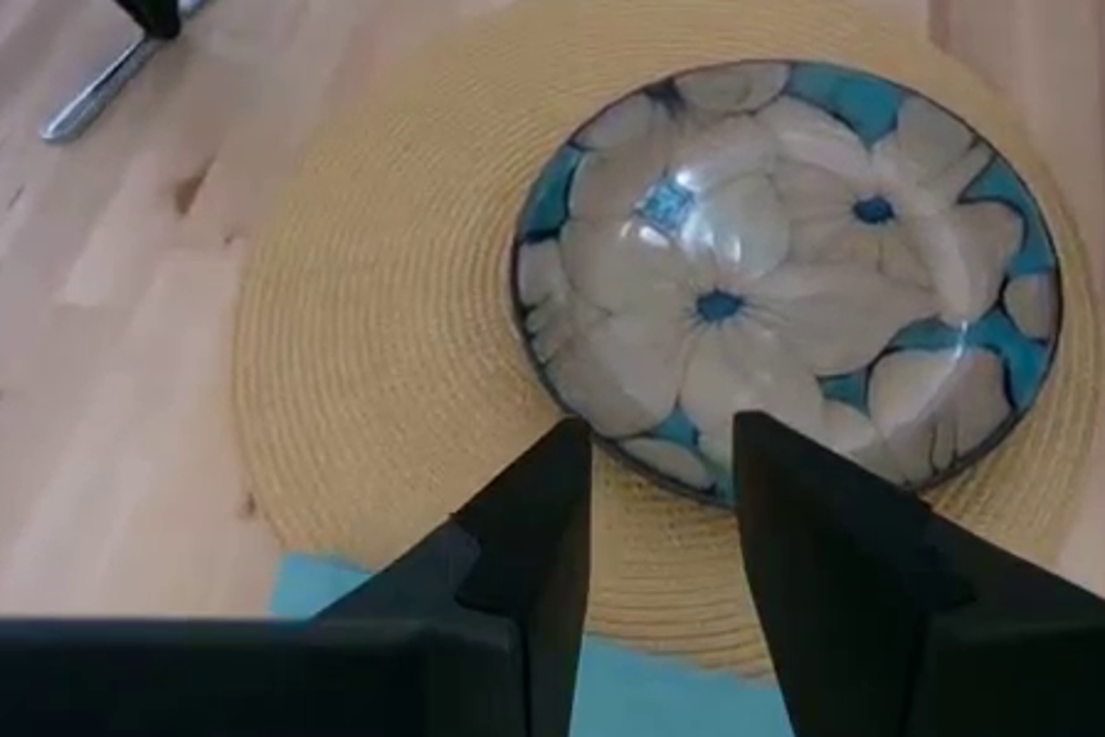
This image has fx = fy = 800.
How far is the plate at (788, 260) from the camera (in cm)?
31.4
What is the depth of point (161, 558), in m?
0.313
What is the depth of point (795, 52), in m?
0.409
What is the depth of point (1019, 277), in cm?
31.1
